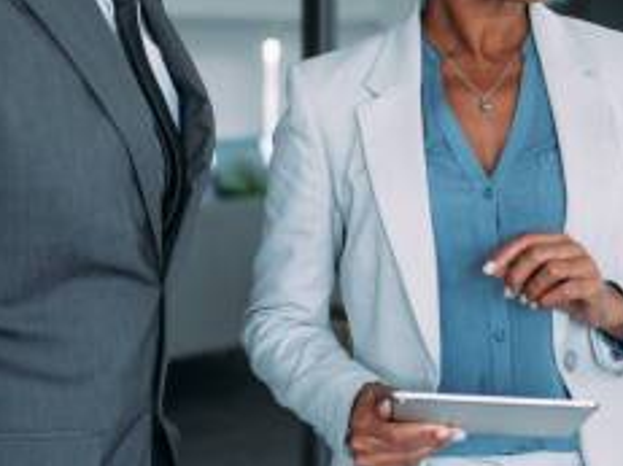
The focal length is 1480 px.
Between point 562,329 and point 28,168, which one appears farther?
point 562,329

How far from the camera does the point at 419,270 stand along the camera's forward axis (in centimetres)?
168

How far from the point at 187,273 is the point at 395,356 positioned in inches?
186

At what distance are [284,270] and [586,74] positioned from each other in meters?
0.43

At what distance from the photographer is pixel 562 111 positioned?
172cm

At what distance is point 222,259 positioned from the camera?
261 inches

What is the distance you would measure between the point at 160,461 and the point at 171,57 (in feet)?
1.34

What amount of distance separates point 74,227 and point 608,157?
692mm

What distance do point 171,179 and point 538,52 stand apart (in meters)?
0.57

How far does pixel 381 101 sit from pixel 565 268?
13.5 inches

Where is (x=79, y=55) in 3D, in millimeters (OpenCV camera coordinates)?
(-199, -155, 1308)

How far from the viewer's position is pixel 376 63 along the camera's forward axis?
180 cm

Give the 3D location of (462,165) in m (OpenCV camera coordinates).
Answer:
(0.18, -0.08, 1.74)

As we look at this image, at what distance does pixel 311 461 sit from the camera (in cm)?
287

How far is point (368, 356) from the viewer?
176 centimetres

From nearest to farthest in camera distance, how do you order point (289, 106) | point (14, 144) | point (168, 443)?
point (14, 144) < point (168, 443) < point (289, 106)

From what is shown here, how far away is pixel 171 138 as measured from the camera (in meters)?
1.40

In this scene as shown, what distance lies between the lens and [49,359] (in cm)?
132

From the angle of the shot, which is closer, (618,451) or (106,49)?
(106,49)

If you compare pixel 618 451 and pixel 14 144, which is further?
pixel 618 451

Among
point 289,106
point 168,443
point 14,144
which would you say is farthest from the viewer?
point 289,106

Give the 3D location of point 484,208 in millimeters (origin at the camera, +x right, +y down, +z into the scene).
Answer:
(200, -28, 1710)

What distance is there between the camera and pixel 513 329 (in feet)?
5.57
